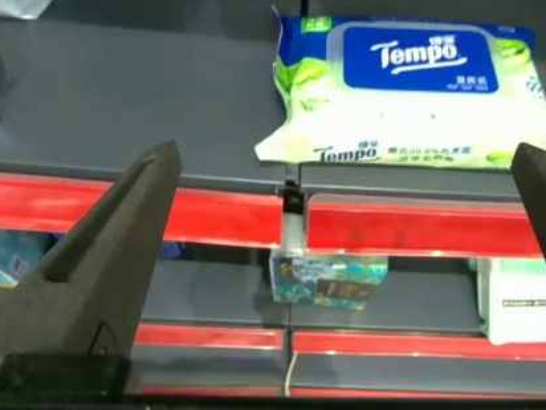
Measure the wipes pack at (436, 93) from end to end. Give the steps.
True size ≈ 17.5 cm
Endpoints: (279, 89), (544, 96)
Size in the image = √((544 − 279)² + (96 − 89)²) = 265 px
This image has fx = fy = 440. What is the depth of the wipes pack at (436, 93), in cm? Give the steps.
Distance = focal length × true size ÷ size in the image = 440 × 17.5 ÷ 265 = 29.1 cm
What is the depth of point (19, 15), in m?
0.35
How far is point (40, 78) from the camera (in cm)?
32.2
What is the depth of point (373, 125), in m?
0.27
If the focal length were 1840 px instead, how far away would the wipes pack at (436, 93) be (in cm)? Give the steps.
Distance = focal length × true size ÷ size in the image = 1840 × 17.5 ÷ 265 = 121.5 cm
